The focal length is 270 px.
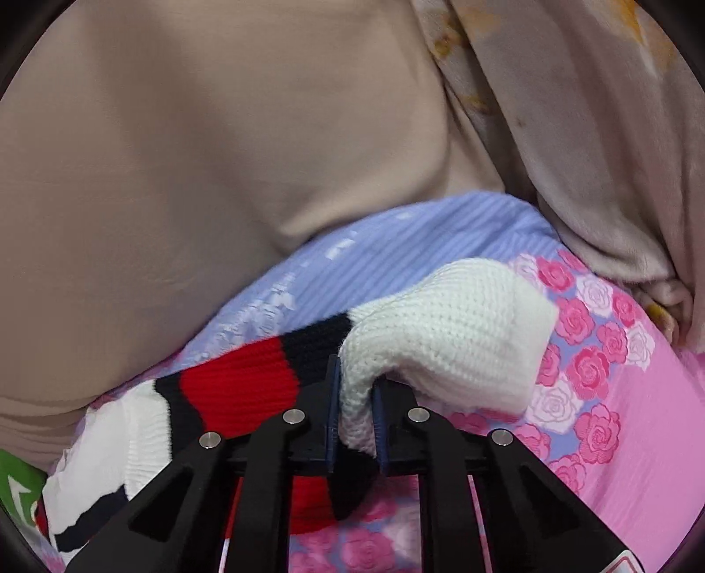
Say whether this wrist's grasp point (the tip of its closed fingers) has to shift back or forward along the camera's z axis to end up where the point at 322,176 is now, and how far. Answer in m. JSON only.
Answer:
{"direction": "forward", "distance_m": 0.041}

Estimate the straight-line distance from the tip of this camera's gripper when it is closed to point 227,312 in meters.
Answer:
0.12

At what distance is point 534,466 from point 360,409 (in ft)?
0.21

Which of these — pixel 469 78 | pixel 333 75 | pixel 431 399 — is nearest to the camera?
pixel 431 399

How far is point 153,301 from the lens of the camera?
0.587ft

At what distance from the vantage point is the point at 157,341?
0.20 meters

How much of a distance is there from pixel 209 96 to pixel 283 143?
2.52 inches

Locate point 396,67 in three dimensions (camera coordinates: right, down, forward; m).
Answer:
(0.031, -0.162, 0.143)

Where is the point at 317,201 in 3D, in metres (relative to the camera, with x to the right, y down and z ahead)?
(-0.025, -0.065, 0.182)

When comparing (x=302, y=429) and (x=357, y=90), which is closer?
(x=302, y=429)

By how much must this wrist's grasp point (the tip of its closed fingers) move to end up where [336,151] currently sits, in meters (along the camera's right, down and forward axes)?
(-0.012, -0.130, 0.032)

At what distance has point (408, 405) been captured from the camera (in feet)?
0.27

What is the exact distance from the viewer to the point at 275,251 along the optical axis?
0.683 feet

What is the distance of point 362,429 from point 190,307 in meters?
0.18

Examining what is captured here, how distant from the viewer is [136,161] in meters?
0.12

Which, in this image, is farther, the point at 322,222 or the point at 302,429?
the point at 322,222

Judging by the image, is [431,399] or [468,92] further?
[468,92]

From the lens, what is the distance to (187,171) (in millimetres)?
146

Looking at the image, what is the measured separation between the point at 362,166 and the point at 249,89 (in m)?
0.09

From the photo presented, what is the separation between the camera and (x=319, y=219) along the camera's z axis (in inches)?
7.39

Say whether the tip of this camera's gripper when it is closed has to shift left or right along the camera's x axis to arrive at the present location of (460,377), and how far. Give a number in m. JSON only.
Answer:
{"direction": "right", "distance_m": 0.037}

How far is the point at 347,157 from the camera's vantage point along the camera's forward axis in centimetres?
16.3

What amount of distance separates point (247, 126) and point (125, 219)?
0.354ft

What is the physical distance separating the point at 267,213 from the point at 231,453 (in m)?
0.17

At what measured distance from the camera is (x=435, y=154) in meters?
0.17

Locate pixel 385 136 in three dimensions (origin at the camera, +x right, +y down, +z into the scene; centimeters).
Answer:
(2.2, -10.7, 16.2)

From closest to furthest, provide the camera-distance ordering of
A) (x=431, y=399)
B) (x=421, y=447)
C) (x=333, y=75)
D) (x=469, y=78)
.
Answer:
(x=421, y=447)
(x=431, y=399)
(x=333, y=75)
(x=469, y=78)
